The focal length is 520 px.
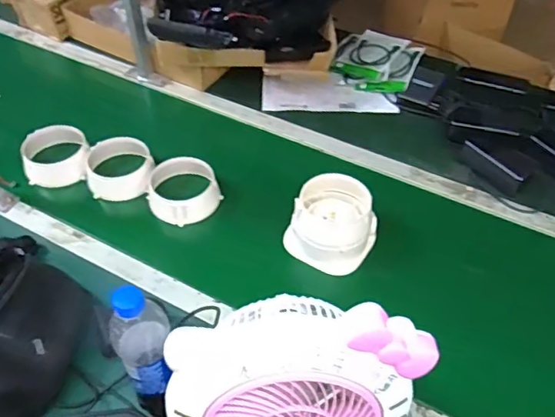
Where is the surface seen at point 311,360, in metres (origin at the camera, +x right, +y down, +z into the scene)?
(0.032, 0.143, 0.489)

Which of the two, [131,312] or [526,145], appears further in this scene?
[526,145]

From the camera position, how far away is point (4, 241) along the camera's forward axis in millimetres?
812

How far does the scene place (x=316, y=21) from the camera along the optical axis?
3.786 ft

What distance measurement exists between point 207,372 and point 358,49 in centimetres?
92.8

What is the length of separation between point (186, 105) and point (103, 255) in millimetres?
427

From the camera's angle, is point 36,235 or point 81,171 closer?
point 36,235

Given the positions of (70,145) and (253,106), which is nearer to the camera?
(70,145)

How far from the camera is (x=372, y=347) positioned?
0.482 meters

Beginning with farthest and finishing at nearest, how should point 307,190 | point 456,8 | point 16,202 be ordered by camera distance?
point 456,8
point 16,202
point 307,190

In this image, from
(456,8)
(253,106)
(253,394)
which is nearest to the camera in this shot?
(253,394)

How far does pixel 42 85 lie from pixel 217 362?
92.6 cm

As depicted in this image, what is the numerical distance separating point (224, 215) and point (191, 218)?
15.6cm

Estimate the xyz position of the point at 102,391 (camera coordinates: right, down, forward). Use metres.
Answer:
(-0.233, 0.244, 0.695)

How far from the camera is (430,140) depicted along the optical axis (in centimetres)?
103.9

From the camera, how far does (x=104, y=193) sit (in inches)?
37.04

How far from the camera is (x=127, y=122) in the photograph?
1109 mm

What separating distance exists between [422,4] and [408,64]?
112.4cm

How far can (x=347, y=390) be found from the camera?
1.685ft

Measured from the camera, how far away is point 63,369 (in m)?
0.689

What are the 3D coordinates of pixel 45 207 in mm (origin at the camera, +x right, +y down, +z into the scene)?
(-430, -2, 966)

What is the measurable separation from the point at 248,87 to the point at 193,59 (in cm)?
15.9

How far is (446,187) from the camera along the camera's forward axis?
96.6 cm
